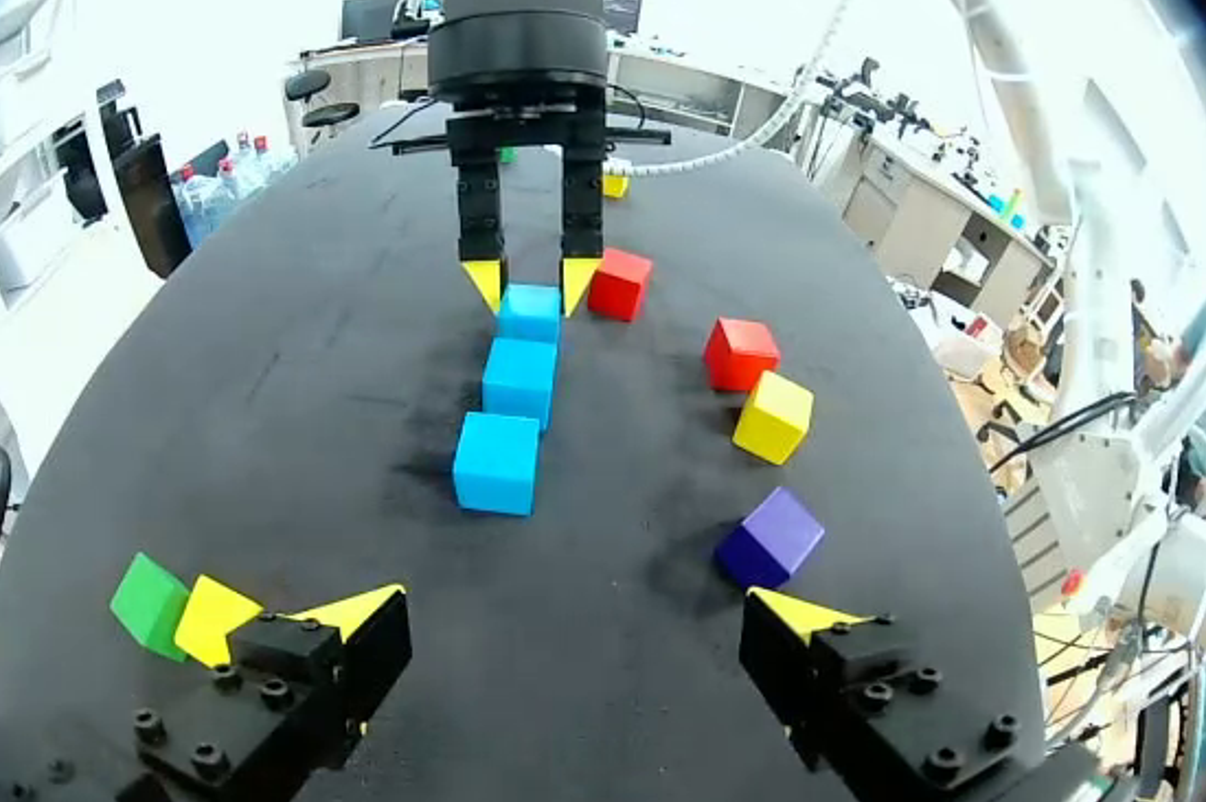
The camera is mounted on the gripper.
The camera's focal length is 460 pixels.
Operator: If the yellow cube located at (775, 421) were nudged slightly to the left in the image, would the gap between it and the blue cube located at (496, 454) in the photo shrink?
Robot: Yes.
Operator: In the camera image, is it false that the yellow cube located at (775, 421) isn't on the blue cube located at (496, 454)'s left?
Robot: No.
